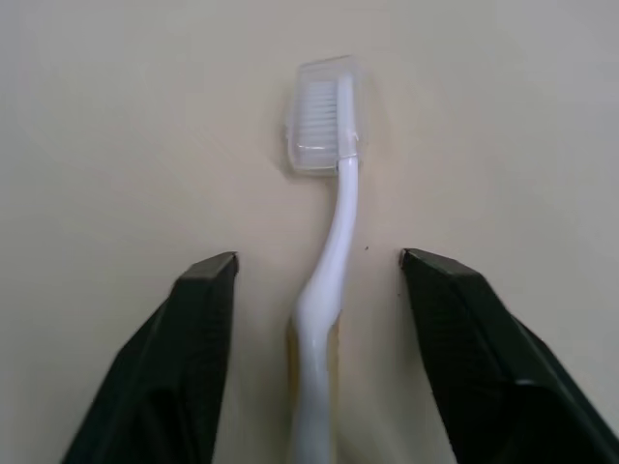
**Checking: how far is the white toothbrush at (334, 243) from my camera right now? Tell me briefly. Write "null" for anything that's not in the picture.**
Approximately 0.091 meters.

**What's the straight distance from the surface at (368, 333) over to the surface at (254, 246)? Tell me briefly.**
It comes to 0.038 meters.

